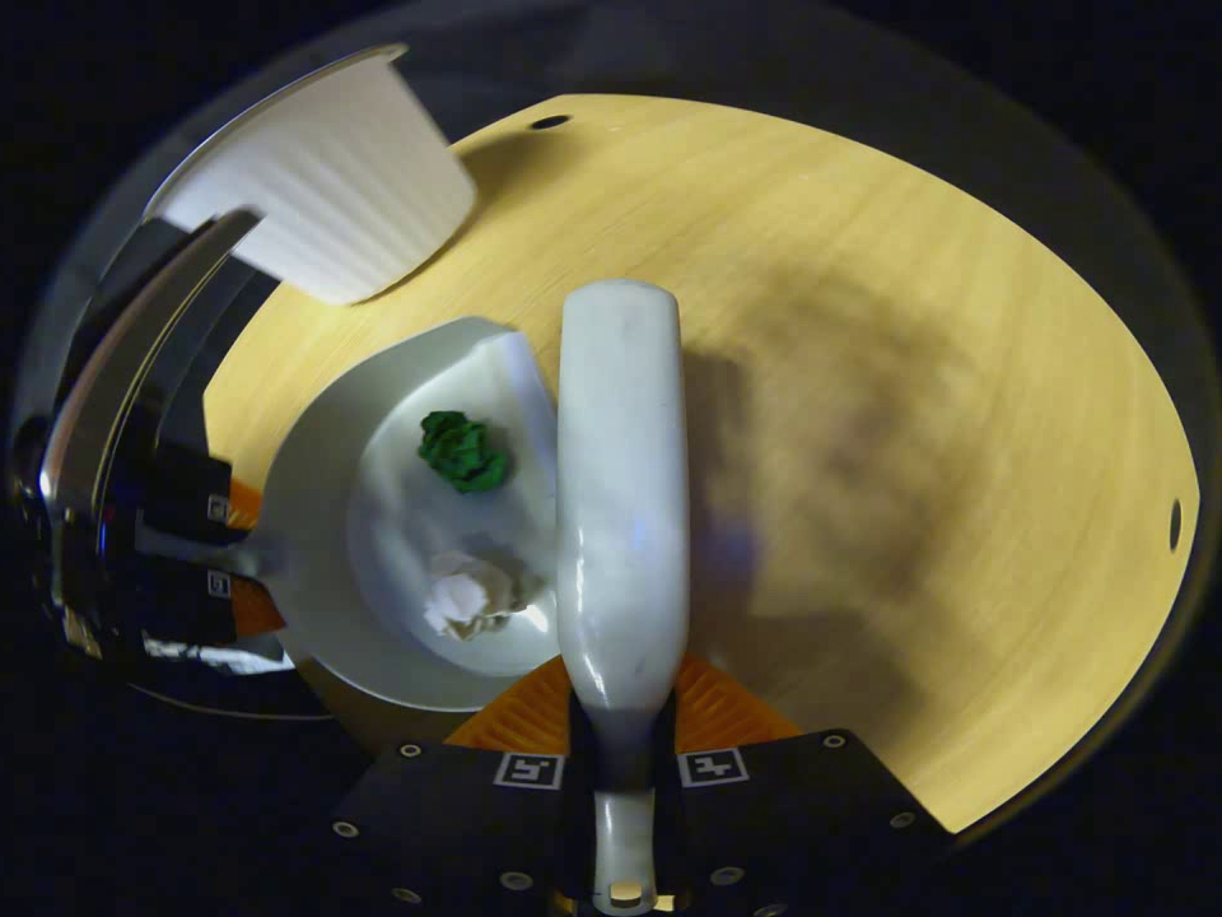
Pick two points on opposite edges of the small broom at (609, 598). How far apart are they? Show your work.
Actual size ≈ 3.6 cm
Endpoints: (558, 598), (688, 598)
Size in pixels = 688 - 558 = 130 px
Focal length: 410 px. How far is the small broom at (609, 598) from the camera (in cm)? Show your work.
Depth = focal length * actual size / size in pixels = 410 * 3.6 / 130 = 11.4 cm
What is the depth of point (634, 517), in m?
0.106
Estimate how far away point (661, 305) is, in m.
0.118
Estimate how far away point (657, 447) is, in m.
0.109
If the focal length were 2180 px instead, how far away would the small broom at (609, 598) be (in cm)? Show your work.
Depth = focal length * actual size / size in pixels = 2180 * 3.6 / 130 = 60.4 cm
